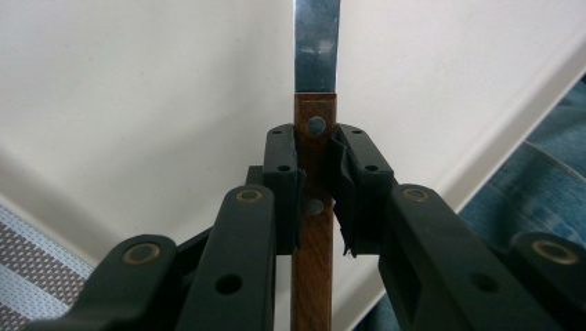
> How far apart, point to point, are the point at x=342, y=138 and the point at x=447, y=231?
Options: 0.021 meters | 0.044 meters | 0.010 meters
0.044 meters
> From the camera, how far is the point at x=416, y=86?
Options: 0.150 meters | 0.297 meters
0.150 meters
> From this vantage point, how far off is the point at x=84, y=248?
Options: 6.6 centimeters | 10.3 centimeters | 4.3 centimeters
10.3 centimeters
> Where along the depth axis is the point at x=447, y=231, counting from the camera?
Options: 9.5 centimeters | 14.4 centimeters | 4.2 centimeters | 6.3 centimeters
6.3 centimeters
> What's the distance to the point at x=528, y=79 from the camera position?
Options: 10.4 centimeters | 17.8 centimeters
17.8 centimeters
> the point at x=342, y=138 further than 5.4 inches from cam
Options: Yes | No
No
